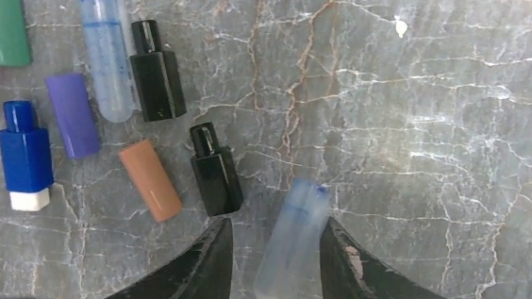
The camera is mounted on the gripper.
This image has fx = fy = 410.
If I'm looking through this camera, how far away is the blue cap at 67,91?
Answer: Its depth is about 14.3 cm.
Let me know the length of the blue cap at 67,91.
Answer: Around 3.0 cm, longest side.
